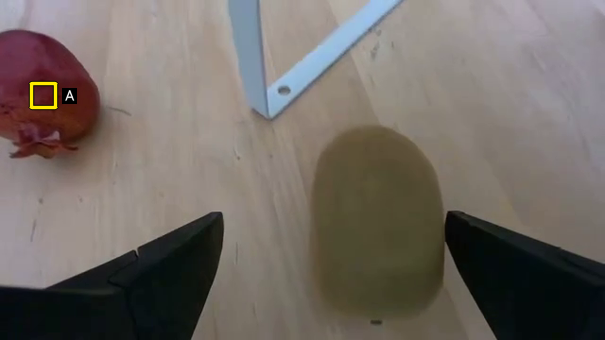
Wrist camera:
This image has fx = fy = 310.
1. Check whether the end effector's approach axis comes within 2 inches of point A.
No
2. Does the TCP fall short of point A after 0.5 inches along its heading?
Yes
